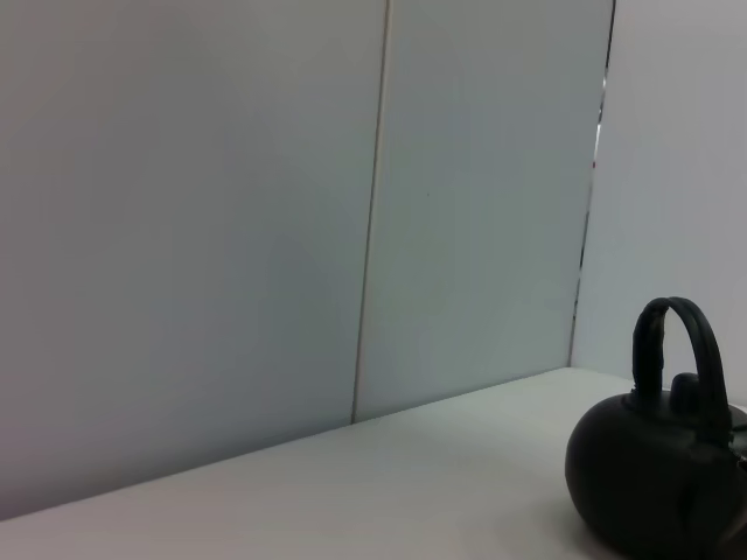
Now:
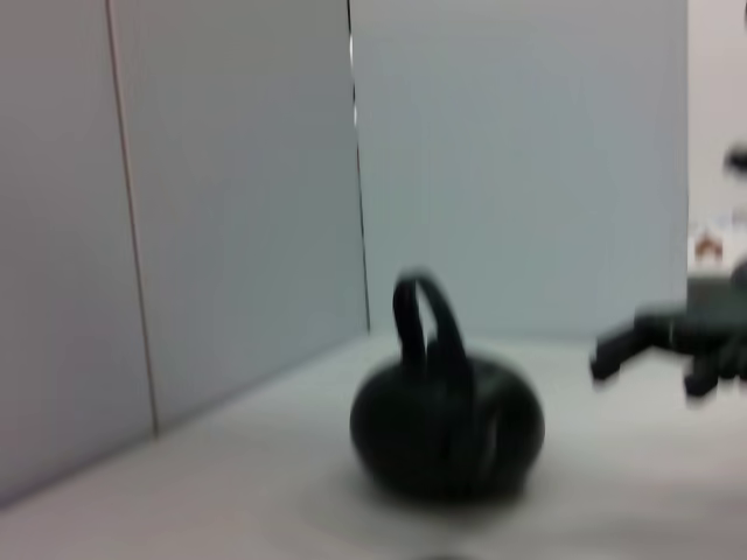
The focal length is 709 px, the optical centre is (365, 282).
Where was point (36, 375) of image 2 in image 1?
[262, 341]
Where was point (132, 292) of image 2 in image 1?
[356, 279]
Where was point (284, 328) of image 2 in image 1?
[488, 343]
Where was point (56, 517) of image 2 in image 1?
[259, 481]
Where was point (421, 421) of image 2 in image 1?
[659, 470]
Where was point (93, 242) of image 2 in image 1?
[332, 224]
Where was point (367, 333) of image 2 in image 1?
[567, 366]
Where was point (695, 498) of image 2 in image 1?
out of view
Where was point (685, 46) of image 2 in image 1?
out of view
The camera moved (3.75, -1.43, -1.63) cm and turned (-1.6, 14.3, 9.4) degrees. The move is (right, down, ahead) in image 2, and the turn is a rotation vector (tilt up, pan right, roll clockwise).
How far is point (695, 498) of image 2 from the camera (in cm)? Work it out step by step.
In image 1: out of view, so can't triangulate
Estimated depth ≈ 45.1 cm
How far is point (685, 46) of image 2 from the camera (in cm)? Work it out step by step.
In image 1: out of view, so can't triangulate
Estimated depth ≈ 75.6 cm
